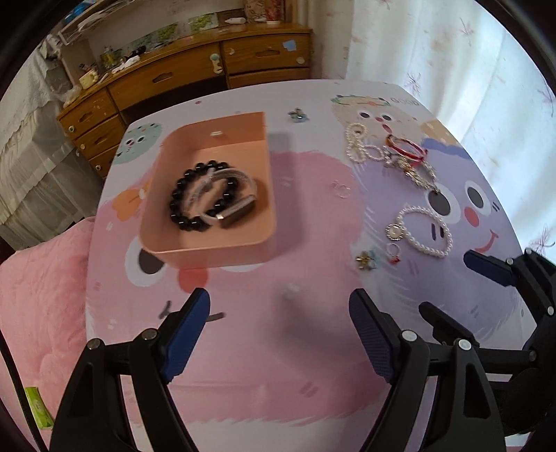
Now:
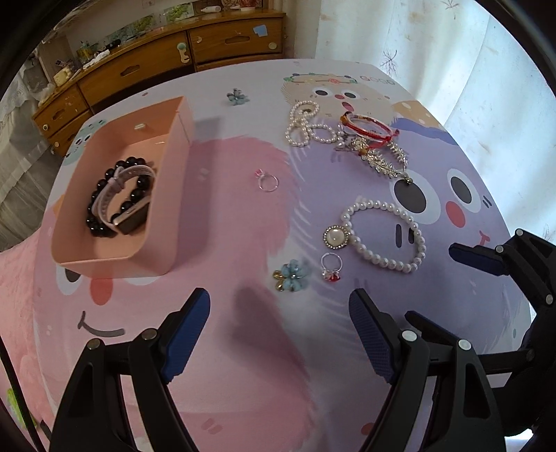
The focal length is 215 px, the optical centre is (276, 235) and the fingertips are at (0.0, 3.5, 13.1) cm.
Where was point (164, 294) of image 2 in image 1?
[268, 278]
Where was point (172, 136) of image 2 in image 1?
[265, 147]
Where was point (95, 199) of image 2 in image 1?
[183, 195]
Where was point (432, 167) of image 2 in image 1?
[453, 179]
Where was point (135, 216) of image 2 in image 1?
[238, 212]
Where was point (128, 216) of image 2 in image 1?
[234, 211]
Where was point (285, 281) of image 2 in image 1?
[364, 263]
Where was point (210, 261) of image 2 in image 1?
[307, 250]
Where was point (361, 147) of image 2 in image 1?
[405, 165]
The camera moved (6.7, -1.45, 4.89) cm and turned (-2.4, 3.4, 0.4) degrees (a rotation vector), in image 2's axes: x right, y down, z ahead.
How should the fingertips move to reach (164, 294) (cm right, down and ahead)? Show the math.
Same point in image 1: (268, 278)
Lens distortion: too large to triangulate
Depth by eye ≈ 14.4 cm
Right of the camera ≈ -8.6 cm
Down from the camera ≈ 4.5 cm
From the fingertips = (right, down, depth) - fingertips = (-8.6, 4.5, 14.4) - (0.0, 3.5, 13.1) = (-8.6, 1.0, 1.3) cm
Between the fingers? no
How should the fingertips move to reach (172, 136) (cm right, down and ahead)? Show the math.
Same point in image 1: (265, 147)
Lens distortion: too large to triangulate
Depth by eye ≈ 15.4 cm
Right of the camera ≈ -8.9 cm
Down from the camera ≈ -8.5 cm
From the fingertips = (right, down, depth) - fingertips = (-8.9, -8.5, 15.4) - (0.0, 3.5, 13.1) = (-8.9, -12.0, 2.3) cm
Between the fingers? no
